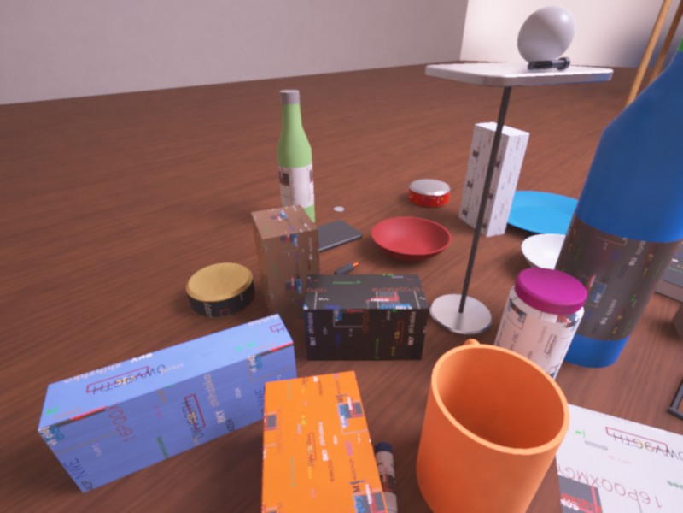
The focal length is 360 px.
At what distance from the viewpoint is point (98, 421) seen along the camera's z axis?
263mm

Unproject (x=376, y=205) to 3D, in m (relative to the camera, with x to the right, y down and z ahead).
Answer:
(0.075, -0.107, 0.765)

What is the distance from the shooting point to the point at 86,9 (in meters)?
2.053

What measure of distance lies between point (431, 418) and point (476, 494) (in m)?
0.052

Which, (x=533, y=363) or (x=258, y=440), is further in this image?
(x=258, y=440)

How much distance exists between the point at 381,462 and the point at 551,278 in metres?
0.225

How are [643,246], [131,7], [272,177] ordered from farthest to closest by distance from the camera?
[131,7], [272,177], [643,246]

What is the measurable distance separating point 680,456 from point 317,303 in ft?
1.123

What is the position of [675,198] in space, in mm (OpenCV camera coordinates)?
(267, -46, 290)

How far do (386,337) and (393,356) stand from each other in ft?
0.101

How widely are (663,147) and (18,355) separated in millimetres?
659

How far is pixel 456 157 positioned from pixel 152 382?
0.987 m

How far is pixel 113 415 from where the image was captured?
0.873 ft

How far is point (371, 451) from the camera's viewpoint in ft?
0.802

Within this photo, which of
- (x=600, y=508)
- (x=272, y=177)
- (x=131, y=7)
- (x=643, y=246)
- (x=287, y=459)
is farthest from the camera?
(x=131, y=7)

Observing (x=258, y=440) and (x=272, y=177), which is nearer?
(x=258, y=440)

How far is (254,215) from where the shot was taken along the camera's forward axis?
17.16 inches

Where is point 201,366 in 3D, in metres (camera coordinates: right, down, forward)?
(-0.112, 0.088, 0.290)

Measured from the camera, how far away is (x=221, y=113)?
1680mm

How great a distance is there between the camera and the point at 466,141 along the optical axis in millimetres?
1208

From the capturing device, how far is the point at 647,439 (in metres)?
0.322

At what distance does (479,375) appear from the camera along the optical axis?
0.289m

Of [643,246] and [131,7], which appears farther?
[131,7]
